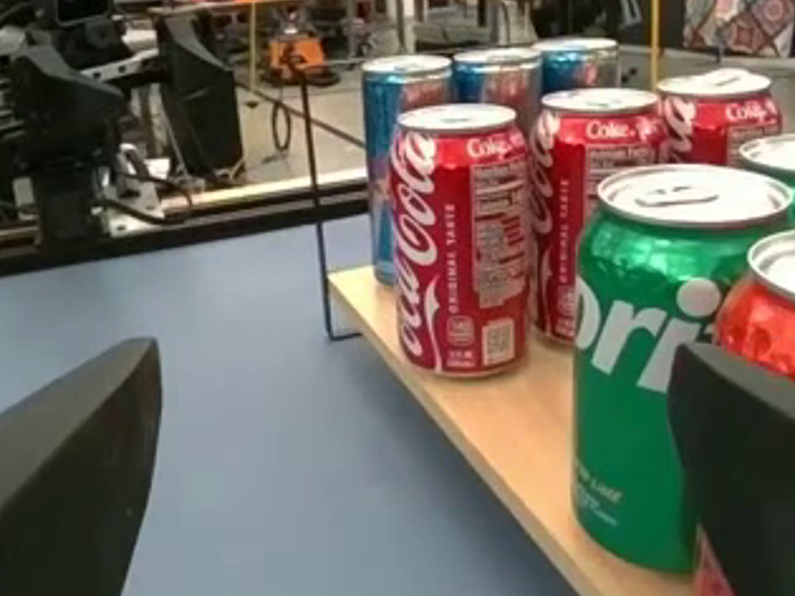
in this photo, which way does the red Coca-Cola can seen at (458, 142) have to slide to end up at the green can seen at (677, 226): right or left?
A. left
B. right
=> B.
Fingers open to 3.6 centimetres. Is the red Coca-Cola can seen at (458, 142) narrow enough for them?
A. Yes
B. No
=> B.
What is the depth of the green can seen at (677, 226) relative to the red Coca-Cola can seen at (458, 142), as seen from the camera: closer or farther?
A. closer
B. farther
=> A.
